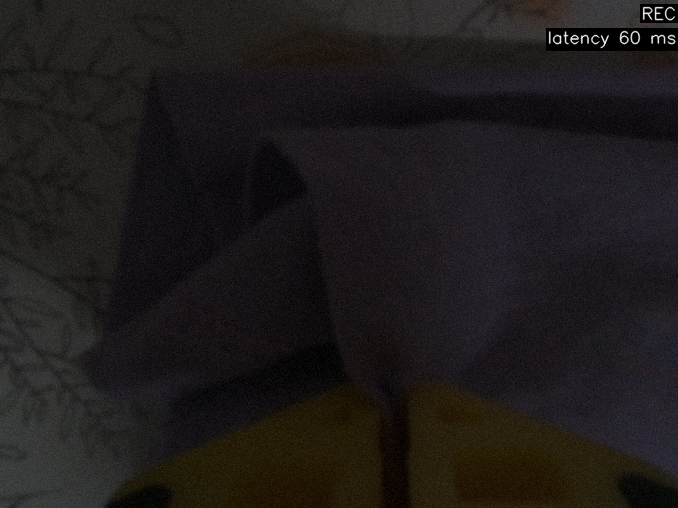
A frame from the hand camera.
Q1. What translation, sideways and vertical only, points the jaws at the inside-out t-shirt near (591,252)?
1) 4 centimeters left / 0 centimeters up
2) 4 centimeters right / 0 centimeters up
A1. 2)

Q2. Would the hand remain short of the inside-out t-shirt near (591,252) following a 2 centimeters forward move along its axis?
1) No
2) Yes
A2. 2)

